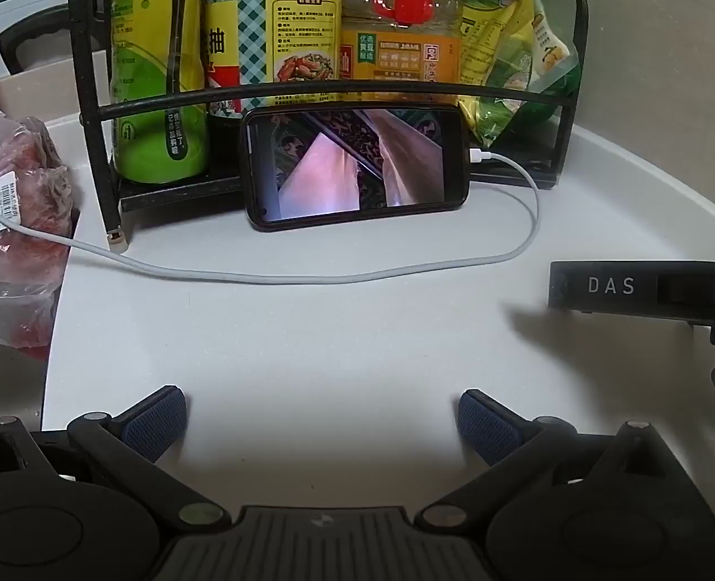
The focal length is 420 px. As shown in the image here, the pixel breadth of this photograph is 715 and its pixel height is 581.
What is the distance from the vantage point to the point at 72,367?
0.161 meters

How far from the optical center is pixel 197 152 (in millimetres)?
247

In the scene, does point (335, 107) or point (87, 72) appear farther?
point (335, 107)

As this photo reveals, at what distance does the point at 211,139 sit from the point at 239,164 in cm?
3.8

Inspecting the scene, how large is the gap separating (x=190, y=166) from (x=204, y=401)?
0.541 ft

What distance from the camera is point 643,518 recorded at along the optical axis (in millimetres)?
48

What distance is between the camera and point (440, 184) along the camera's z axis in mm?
298

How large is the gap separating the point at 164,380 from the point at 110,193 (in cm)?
13.7

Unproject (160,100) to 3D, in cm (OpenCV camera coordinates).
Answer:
(-11.3, -11.1, 20.1)

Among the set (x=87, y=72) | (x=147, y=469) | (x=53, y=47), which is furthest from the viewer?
(x=53, y=47)

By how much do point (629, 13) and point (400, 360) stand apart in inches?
15.21

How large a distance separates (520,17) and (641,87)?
0.441 feet

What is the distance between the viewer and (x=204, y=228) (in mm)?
268

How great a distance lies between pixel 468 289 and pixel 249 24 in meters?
0.215

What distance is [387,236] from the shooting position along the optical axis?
0.889ft

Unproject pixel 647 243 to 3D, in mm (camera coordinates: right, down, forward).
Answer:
(262, -42, 300)

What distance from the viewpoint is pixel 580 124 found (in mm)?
365

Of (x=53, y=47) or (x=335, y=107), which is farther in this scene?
(x=53, y=47)

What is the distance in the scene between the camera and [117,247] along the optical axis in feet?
0.784

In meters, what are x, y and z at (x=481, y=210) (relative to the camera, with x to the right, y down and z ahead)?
(0.099, -0.063, 0.312)

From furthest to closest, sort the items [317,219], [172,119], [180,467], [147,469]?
[317,219] > [172,119] > [180,467] > [147,469]

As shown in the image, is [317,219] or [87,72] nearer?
[87,72]

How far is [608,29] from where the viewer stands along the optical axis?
285mm
